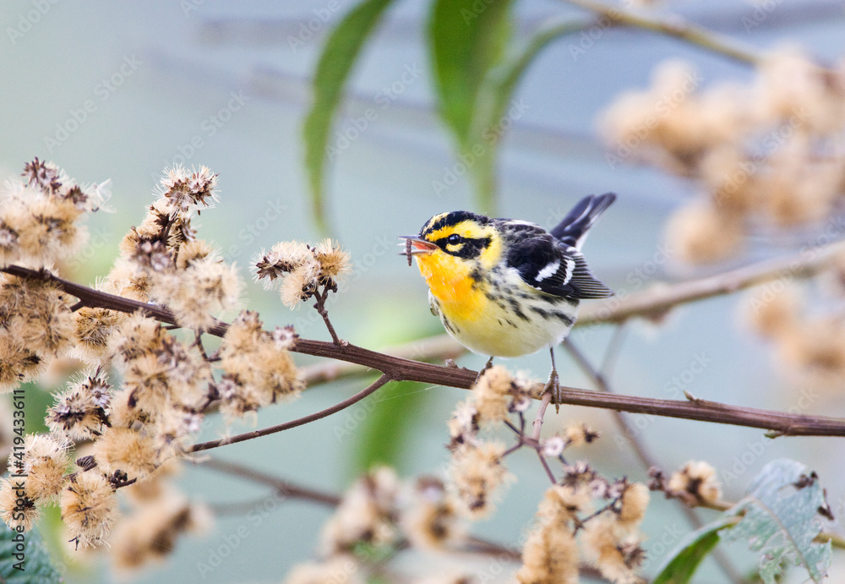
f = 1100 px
Q1. I'm checking: the fluffy dried flower at 253,368 further than 80 centimetres from the camera?
A1. no

Q2. In three-dimensional space, how far apart are the thorny stem at 297,421 and the fuzzy beige seed pod at 89,509? I need it in cm.
A2. Roughly 9.4 centimetres in a straight line.

Q3. Work out how far the thorny stem at 297,421 is from the camera's viewpoint. I need it in cm.
A3. Roughly 45.1 centimetres.

